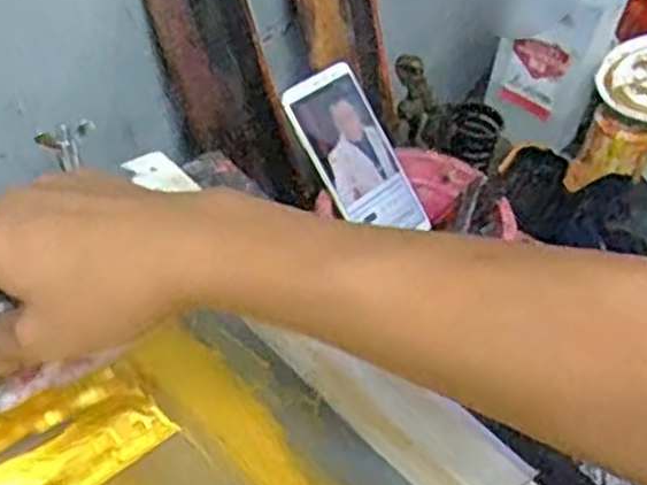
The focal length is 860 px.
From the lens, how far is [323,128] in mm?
672

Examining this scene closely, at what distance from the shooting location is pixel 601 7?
821mm

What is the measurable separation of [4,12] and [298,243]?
368 millimetres

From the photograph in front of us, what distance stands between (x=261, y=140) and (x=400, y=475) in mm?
343

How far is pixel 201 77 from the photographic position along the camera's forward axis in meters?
0.675

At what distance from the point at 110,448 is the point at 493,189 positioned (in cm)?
35.7

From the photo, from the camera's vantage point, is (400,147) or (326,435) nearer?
(326,435)

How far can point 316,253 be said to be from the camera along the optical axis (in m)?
0.329

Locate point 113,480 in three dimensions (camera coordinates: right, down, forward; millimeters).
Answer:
(-112, 127, 457)

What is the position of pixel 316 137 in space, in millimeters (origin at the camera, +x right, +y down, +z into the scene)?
(-5, -82, 668)

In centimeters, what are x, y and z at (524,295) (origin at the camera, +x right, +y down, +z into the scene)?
(6.8, 1.8, 29.2)

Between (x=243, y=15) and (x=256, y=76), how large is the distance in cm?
5.1

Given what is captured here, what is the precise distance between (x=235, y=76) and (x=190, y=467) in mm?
346

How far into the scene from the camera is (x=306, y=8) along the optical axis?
74.3cm

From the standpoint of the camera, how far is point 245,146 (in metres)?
0.707

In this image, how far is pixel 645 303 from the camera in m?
0.280

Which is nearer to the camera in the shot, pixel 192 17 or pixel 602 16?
pixel 192 17

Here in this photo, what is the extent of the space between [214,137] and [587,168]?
398 mm

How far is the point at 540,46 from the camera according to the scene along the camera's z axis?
0.867 m

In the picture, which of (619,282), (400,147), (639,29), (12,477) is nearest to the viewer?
(619,282)

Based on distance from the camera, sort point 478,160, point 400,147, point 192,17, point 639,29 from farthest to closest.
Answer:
point 639,29 > point 478,160 > point 400,147 > point 192,17

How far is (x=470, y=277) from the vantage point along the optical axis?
302mm

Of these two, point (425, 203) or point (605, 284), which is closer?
point (605, 284)
